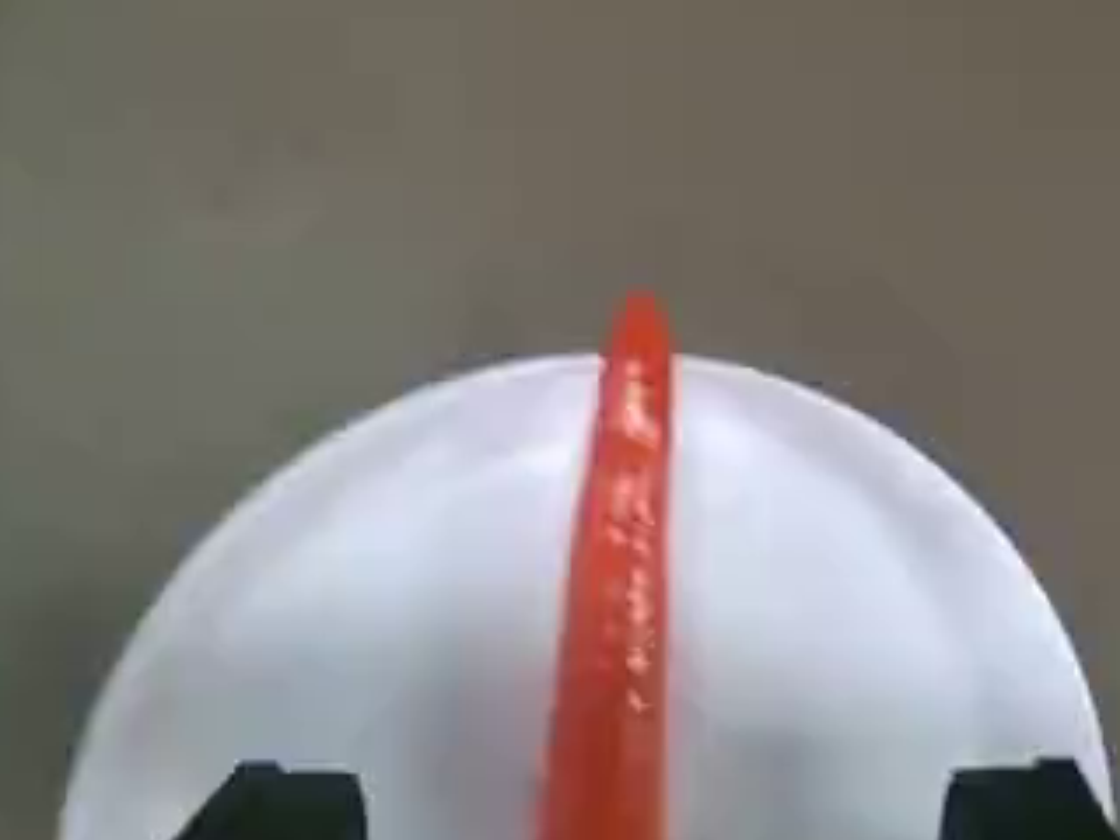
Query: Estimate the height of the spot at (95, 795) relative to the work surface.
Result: 1.5 cm.
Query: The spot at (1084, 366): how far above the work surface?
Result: 0.0 cm.
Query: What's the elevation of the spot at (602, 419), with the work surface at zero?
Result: 1.9 cm.
